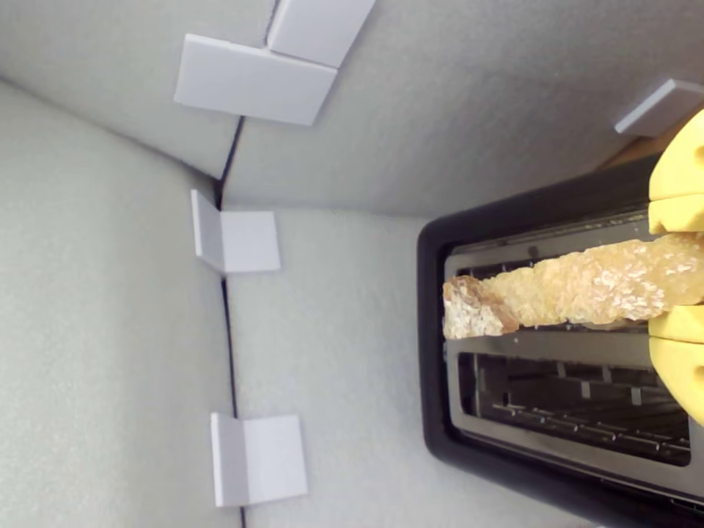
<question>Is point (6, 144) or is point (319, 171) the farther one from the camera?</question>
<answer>Point (319, 171).</answer>
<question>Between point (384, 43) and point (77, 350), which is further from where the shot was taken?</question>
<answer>Point (384, 43).</answer>
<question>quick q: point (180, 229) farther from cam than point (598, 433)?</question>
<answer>Yes.</answer>
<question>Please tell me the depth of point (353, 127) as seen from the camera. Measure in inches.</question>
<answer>22.1 inches.</answer>
